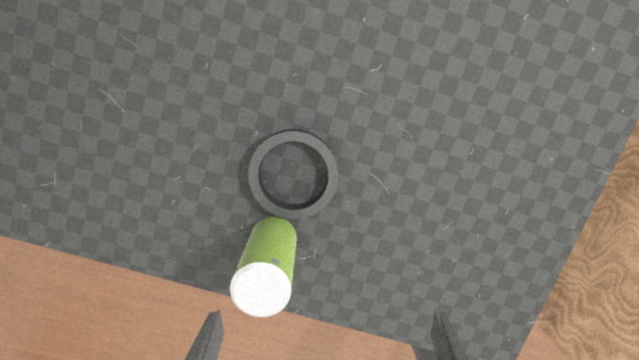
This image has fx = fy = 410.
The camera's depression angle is 77°.
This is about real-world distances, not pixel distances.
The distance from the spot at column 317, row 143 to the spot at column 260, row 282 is 16 cm.
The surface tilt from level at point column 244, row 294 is 0°.
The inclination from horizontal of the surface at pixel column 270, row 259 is 89°.
